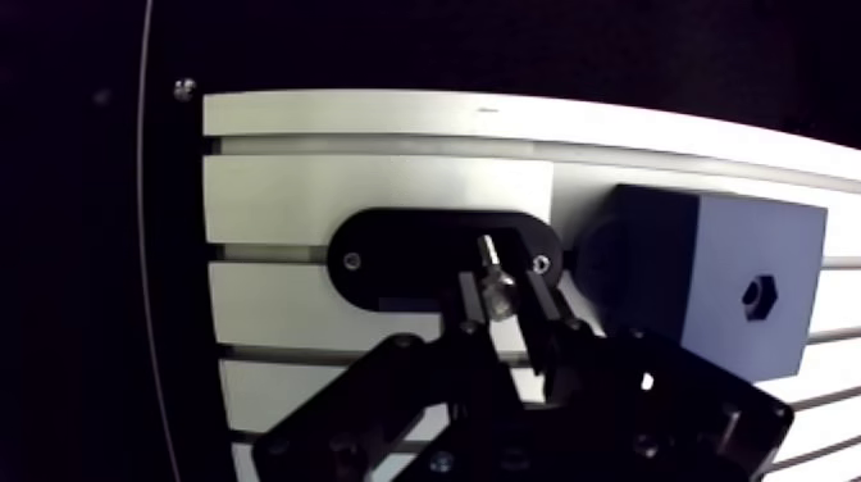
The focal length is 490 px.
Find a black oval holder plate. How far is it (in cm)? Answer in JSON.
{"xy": [401, 250], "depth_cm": 20.8}
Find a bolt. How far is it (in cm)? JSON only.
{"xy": [351, 258], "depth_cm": 20.8}
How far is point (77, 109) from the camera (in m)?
0.206
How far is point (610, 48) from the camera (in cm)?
20.7
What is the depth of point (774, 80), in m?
0.209
